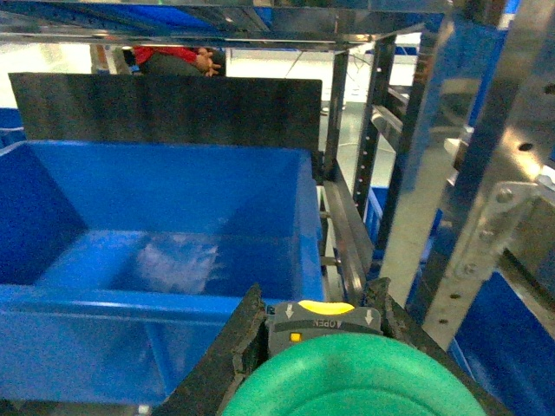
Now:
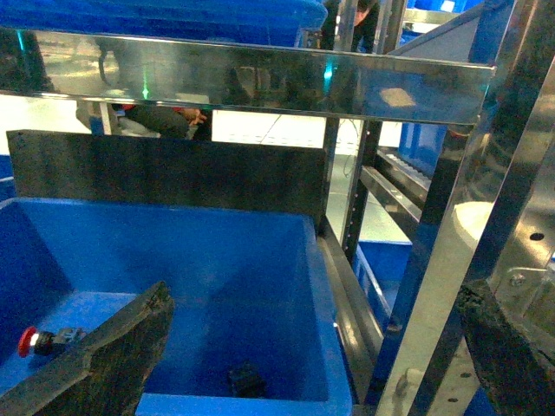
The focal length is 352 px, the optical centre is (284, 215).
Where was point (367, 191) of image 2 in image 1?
[378, 134]
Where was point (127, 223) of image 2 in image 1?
[130, 162]
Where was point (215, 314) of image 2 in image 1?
[219, 248]
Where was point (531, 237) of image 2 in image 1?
[520, 148]
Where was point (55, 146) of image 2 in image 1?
[56, 87]
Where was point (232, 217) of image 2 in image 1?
[231, 153]
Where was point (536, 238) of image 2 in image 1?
[525, 149]
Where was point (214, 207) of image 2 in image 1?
[213, 144]
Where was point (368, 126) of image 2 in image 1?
[379, 62]
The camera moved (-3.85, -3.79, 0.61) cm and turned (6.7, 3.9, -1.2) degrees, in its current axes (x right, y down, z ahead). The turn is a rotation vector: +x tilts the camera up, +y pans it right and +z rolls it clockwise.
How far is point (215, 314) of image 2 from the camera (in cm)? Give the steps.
In image 1: (219, 248)
Lens distortion: small
Corrected for the turn = (219, 248) rotated by (-6.7, -3.9, 1.2) degrees = (191, 289)
Parallax in y = 289 - 314 = -25 px
Pixels from centre = 289 - 215 = 74 px
Depth = (focal length * move down - pixels from centre * move ahead) / parallax = (352 * (-3.79) - 74 * 0.61) / (-25) = (-1334.08 - 45.14) / (-25) = -1379.22 / (-25) = 55.2 cm
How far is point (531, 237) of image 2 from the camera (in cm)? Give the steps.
In image 1: (520, 148)
Lens distortion: small
Corrected for the turn = (520, 148) rotated by (-6.7, -3.9, 1.2) degrees = (485, 196)
Parallax in x = 485 - 531 = -46 px
Pixels from centre = 485 - 284 = 201 px
Depth = (focal length * move right - pixels from centre * move ahead) / parallax = (352 * (-3.85) - 201 * 0.61) / (-46) = (-1355.2 - 122.61) / (-46) = -1477.81 / (-46) = 32.1 cm
